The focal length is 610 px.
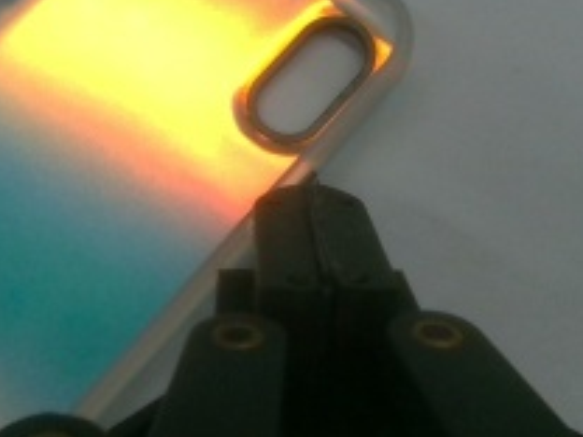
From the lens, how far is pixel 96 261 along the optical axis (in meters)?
0.096

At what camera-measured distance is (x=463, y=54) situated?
0.408 feet

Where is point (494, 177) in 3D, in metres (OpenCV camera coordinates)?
(0.038, -0.008, 0.119)

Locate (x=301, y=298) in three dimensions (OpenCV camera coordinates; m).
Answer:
(0.001, 0.009, 0.069)

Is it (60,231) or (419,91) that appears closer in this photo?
(60,231)

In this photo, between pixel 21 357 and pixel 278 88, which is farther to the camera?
pixel 278 88

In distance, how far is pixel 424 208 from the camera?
0.383 ft

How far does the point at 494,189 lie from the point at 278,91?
0.046 meters

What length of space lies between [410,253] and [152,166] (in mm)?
50

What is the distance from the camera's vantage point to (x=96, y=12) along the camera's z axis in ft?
0.397

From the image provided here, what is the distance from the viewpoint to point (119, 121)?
0.102 meters

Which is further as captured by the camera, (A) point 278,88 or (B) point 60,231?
(A) point 278,88

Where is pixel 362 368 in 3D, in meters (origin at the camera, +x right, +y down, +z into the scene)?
(0.008, 0.017, 0.071)

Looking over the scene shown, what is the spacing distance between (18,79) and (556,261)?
108mm

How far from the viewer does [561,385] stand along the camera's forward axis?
0.111 m

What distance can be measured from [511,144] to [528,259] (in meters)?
0.022

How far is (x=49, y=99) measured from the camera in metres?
0.112

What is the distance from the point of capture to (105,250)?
0.096 meters

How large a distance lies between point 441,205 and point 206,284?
4.8 centimetres

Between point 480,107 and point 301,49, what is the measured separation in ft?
0.123

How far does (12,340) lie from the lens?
9.3 cm
